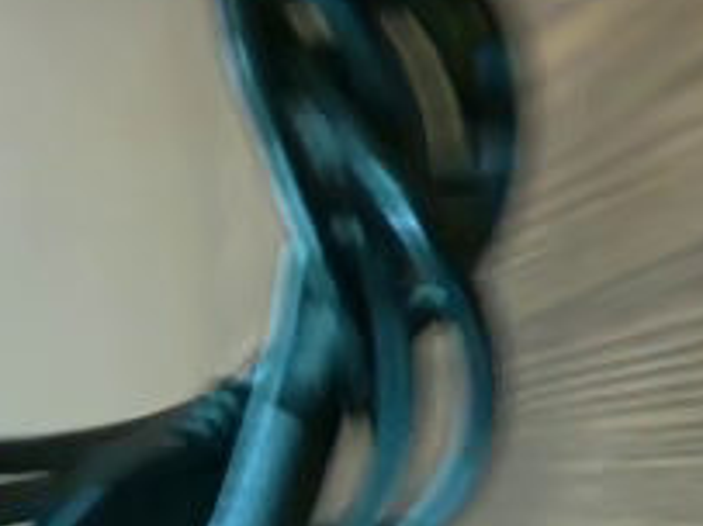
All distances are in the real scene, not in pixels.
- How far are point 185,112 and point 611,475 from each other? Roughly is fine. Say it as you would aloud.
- eight hundred thirty-six millimetres
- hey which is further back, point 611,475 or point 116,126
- point 116,126
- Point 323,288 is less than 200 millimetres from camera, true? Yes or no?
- yes
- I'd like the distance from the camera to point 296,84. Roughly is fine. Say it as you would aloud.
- one hundred eighteen millimetres
